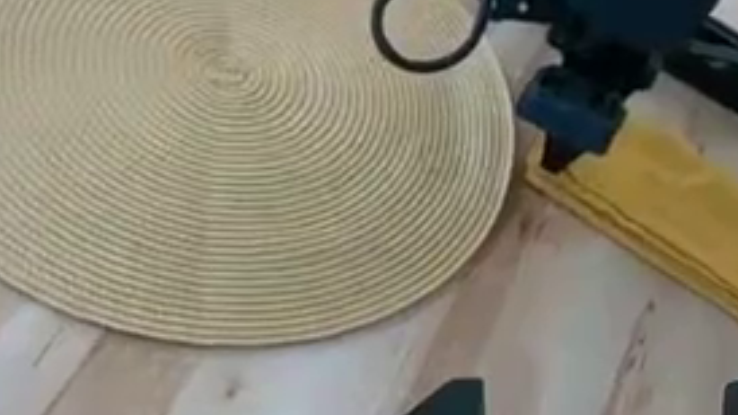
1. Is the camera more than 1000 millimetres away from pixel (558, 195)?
No
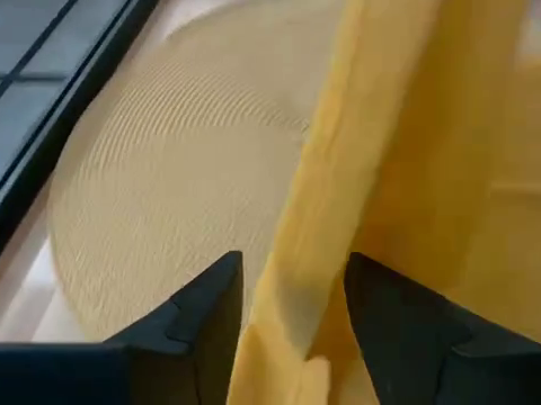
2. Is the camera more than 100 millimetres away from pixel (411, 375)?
No
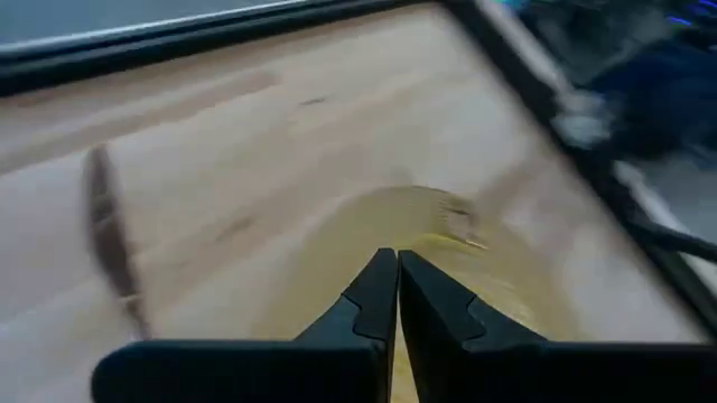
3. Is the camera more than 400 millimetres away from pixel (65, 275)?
No
